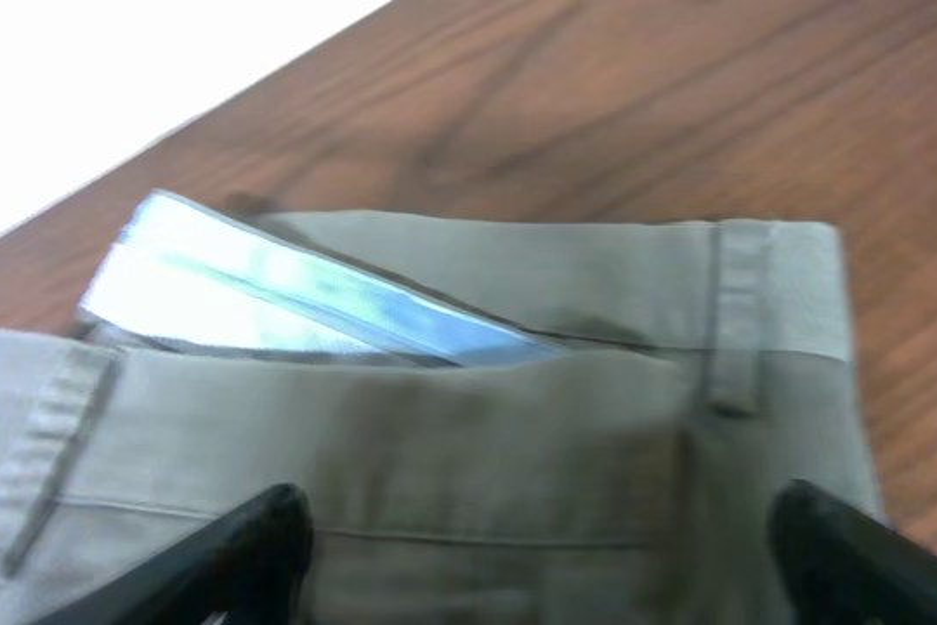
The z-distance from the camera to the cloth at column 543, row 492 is 5 in.
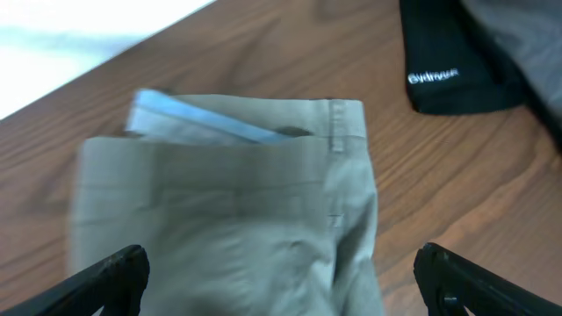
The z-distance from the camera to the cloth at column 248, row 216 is 8 in.
